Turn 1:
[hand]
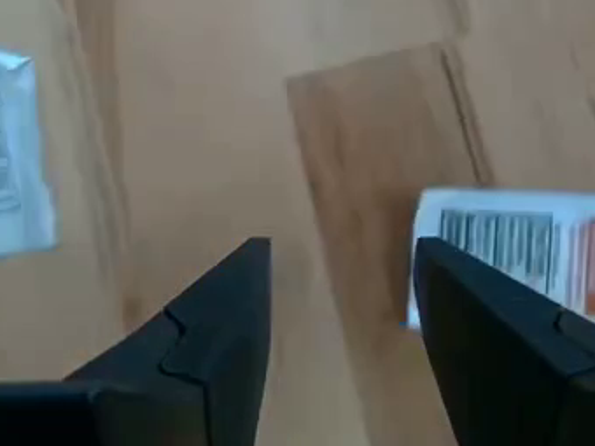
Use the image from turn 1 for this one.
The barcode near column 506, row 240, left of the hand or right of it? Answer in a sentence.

Relative to the gripper, the barcode near column 506, row 240 is on the right.

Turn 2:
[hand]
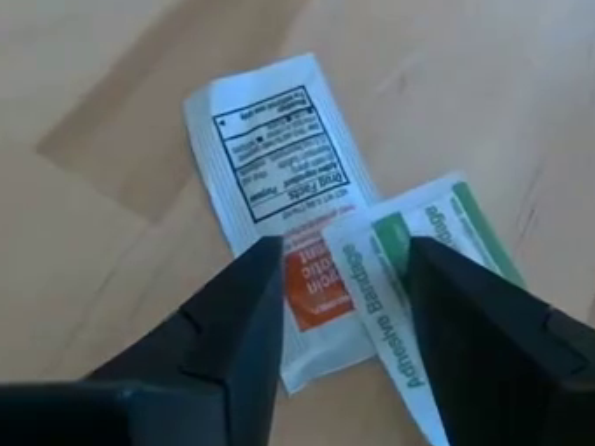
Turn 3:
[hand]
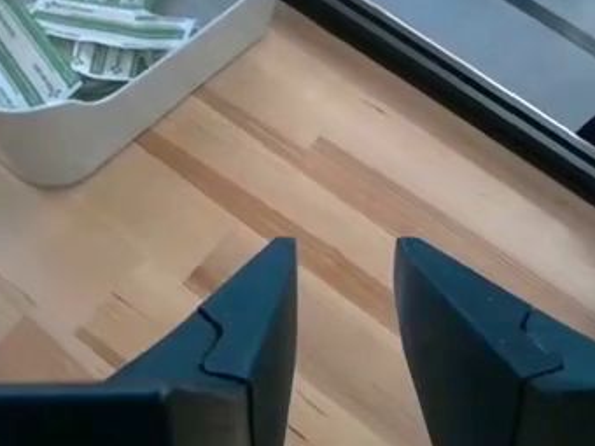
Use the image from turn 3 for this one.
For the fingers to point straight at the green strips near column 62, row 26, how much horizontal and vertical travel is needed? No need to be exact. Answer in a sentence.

Before approaching the green strips near column 62, row 26, the arm must first move 14 centimeters to the left and 2 centimeters up.

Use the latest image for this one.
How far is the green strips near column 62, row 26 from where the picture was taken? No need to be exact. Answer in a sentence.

Looking through the camera, the green strips near column 62, row 26 is about 30 centimeters away.

